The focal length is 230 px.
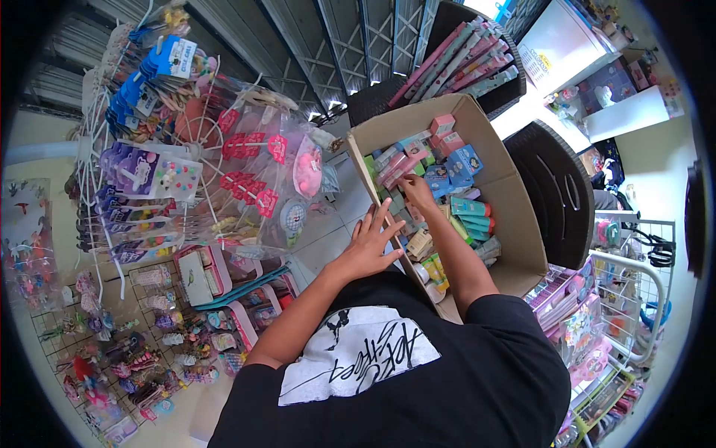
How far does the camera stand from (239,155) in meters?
0.37

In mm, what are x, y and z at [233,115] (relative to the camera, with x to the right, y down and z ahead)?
(-228, -196, 363)

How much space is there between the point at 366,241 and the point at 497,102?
1.865 feet

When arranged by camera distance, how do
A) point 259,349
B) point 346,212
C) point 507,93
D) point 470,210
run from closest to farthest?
1. point 259,349
2. point 507,93
3. point 470,210
4. point 346,212

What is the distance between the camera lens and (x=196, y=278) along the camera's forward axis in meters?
0.73

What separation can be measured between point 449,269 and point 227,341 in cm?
89.6

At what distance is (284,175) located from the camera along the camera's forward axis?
1.405 ft

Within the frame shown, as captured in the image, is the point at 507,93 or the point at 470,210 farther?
the point at 470,210

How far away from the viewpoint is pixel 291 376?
230 mm

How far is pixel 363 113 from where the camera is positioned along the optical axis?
889mm

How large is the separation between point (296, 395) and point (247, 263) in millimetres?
989

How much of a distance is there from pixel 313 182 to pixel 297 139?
95 millimetres

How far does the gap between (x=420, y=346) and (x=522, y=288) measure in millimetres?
451

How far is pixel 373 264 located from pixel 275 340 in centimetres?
23.0

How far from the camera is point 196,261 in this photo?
2.426ft

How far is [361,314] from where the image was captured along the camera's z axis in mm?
366

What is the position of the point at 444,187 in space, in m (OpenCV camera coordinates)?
(0.288, -0.101, 0.683)

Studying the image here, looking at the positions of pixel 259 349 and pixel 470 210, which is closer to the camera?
pixel 259 349

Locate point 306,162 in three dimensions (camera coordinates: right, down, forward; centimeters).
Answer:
(-9.2, -11.2, 43.7)

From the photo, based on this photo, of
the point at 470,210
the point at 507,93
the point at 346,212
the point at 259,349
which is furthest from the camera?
the point at 346,212

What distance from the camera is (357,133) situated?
525 mm

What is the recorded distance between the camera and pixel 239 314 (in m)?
0.78
